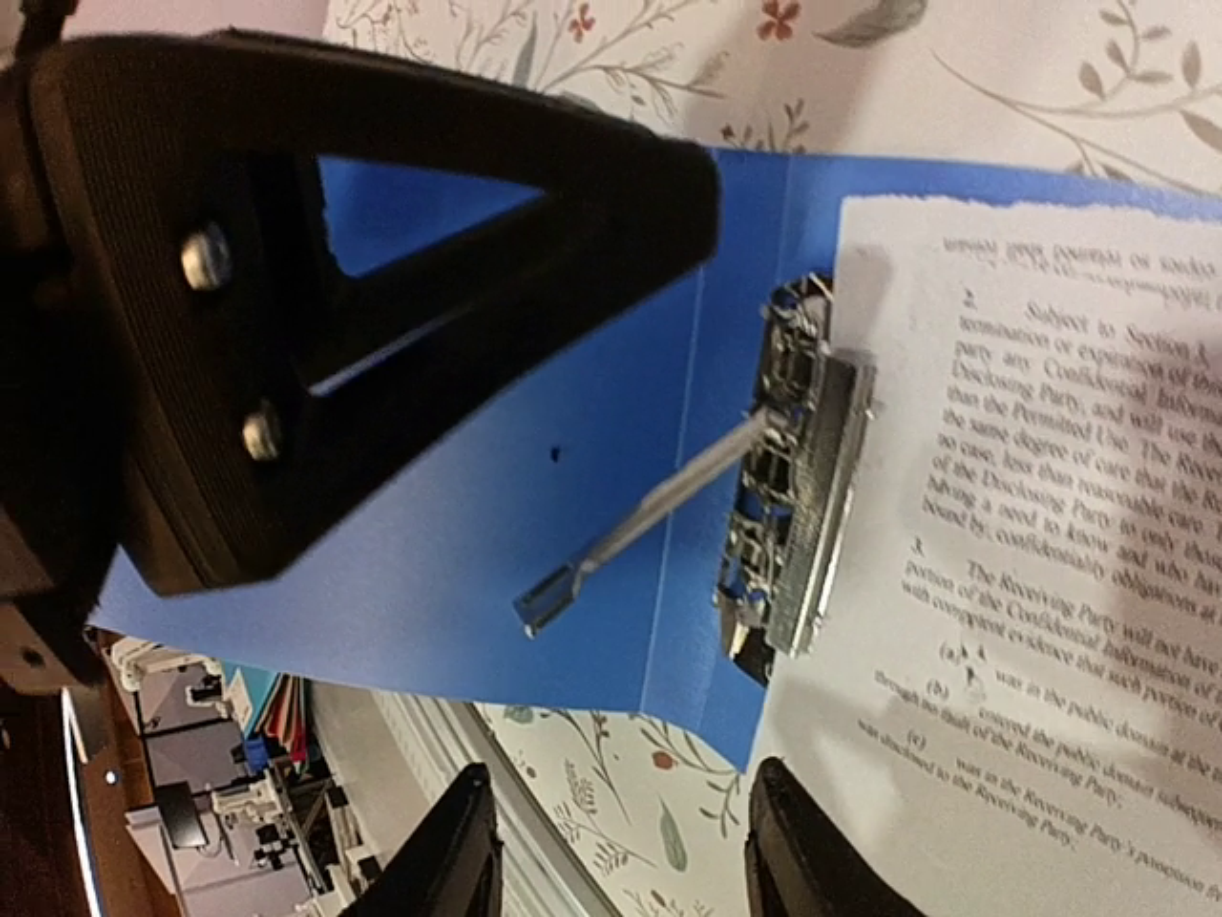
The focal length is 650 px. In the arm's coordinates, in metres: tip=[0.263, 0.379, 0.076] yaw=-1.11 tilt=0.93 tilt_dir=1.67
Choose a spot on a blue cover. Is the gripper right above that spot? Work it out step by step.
Blue cover: at (401, 602)
Going straight down, the gripper lands at: (847, 663)
Gap right in the picture ~ -0.100 m
Gap up in the picture ~ 0.002 m
Picture right, in the arm's axes = (cos(yaw), sin(yaw)) = (cos(-1.11), sin(-1.11)) = (0.445, -0.896)
Picture up, in the arm's axes = (-sin(yaw), cos(yaw)) = (0.896, 0.445)
Move = gap right * picture right + gap up * picture up = -0.100 * (0.445, -0.896) + 0.002 * (0.896, 0.445) = (-0.043, 0.090) m
Target = tip + move = (0.263, 0.379) + (-0.043, 0.090) = (0.220, 0.469) m
Length of the move = sqrt((-0.043)**2 + 0.090**2) = 0.100 m
Lined up (within 0.02 m)? 0.100 >= 0.02, so no
